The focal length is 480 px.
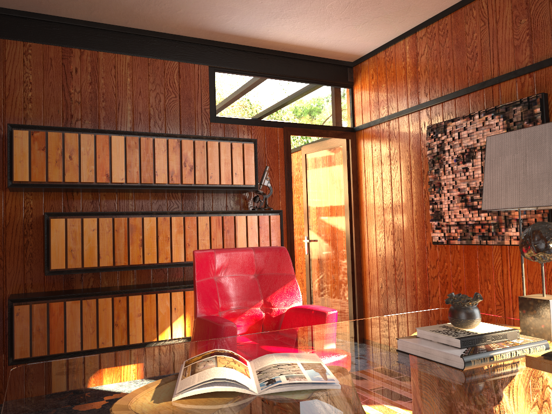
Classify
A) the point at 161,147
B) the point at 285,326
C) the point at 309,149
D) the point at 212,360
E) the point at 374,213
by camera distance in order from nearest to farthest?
the point at 212,360, the point at 285,326, the point at 161,147, the point at 374,213, the point at 309,149

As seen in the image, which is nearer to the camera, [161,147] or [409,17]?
[161,147]

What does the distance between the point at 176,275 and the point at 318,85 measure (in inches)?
81.7

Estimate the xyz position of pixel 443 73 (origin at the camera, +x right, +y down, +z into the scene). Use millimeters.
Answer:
(1206, -962, 3445)

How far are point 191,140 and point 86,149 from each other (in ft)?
2.28

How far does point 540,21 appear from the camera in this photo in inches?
109

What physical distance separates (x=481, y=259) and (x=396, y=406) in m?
2.35

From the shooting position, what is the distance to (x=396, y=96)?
3896mm

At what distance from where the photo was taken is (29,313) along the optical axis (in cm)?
289

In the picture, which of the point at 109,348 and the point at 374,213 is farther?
the point at 374,213

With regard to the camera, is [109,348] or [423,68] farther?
[423,68]

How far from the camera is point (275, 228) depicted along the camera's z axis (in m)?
3.63

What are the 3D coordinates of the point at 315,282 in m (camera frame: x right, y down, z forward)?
(0.40, 0.76, 4.78)

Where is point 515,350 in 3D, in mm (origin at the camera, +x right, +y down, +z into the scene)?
(711, 425, 1421)

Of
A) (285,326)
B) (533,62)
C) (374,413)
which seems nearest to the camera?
(374,413)

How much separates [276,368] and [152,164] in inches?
87.4

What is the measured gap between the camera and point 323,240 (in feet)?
15.4

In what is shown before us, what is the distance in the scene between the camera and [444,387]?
120 centimetres

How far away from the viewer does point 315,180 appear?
479cm

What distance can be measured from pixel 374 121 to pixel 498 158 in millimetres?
2467

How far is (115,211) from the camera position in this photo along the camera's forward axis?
3.42 metres

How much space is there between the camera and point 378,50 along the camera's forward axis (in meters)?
4.07

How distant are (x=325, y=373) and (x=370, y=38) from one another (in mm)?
3223
